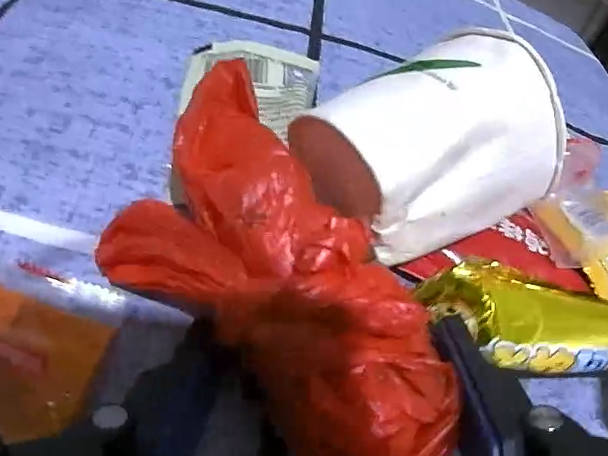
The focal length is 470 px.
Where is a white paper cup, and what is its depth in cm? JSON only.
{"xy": [447, 147], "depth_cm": 12.7}
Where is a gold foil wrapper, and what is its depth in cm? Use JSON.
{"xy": [545, 321], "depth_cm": 12.8}
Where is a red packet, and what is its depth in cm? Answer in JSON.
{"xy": [515, 248], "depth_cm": 16.9}
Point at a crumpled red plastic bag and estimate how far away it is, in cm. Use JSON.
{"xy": [300, 284], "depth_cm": 9.6}
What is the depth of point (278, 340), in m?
0.095
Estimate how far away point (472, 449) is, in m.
0.080
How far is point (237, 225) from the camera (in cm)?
10.3
